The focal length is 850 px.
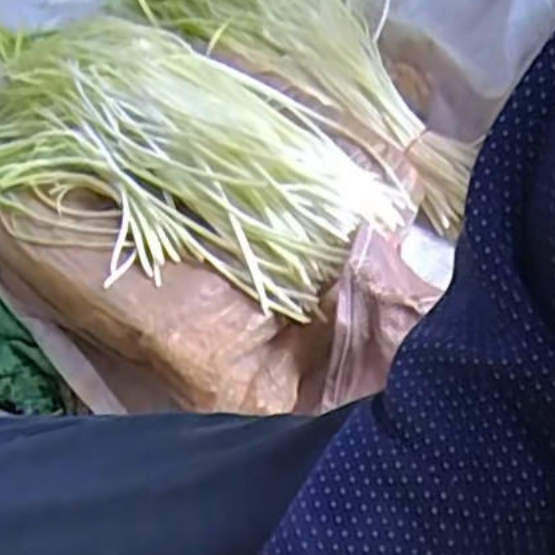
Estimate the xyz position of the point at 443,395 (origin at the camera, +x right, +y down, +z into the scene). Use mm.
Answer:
(67, 48, 341)

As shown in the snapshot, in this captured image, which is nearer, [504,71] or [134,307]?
[134,307]

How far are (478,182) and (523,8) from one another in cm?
76.9

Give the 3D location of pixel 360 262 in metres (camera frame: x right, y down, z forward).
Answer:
(0.073, -0.013, 0.750)

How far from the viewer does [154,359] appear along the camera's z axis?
764 millimetres

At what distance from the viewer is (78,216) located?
839mm

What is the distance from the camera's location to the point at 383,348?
76.5 cm

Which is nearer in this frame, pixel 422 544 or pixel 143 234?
pixel 422 544

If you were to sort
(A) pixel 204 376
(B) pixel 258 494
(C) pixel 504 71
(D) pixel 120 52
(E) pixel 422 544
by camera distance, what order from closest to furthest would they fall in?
(E) pixel 422 544 < (B) pixel 258 494 < (A) pixel 204 376 < (D) pixel 120 52 < (C) pixel 504 71

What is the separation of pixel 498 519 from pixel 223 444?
12.0cm

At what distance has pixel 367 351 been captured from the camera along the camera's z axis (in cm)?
76.2

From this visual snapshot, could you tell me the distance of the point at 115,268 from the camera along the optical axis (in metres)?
0.789

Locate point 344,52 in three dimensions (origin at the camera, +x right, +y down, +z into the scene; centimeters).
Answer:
(7.7, -25.9, 100.2)

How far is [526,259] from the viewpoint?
324 mm

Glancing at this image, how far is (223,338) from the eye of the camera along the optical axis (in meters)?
0.763

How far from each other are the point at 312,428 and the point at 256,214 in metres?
0.426

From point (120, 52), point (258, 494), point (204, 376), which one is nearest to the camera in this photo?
point (258, 494)

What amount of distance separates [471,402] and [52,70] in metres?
0.726

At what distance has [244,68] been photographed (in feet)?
3.114

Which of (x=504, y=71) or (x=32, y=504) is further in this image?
(x=504, y=71)

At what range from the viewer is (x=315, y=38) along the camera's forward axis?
3.352ft

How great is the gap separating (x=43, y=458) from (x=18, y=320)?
569 millimetres

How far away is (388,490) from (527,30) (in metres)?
0.839
